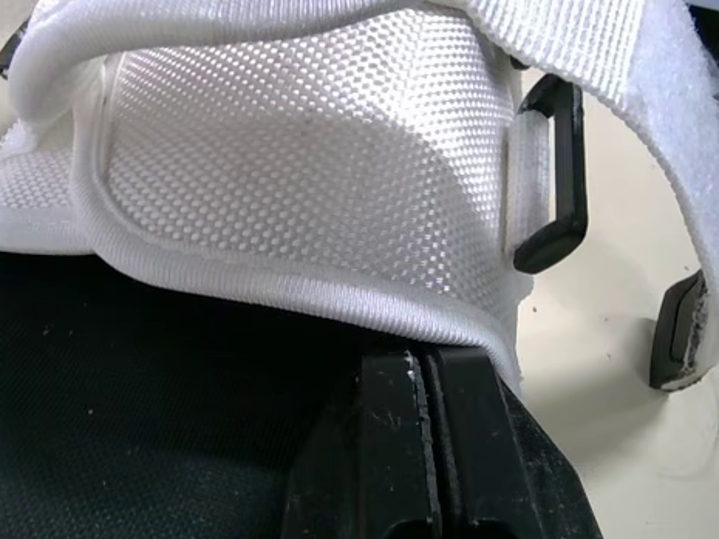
What's the camera depth reading for the surface at (217, 102), in cm? Answer in JSON. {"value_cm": 9.1}
How far is the surface at (277, 98) away from the surface at (217, 102), in cm? Answer in JSON. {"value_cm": 1.0}
How far does the camera sit from the surface at (412, 283), in cm? Answer in JSON. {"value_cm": 8.3}
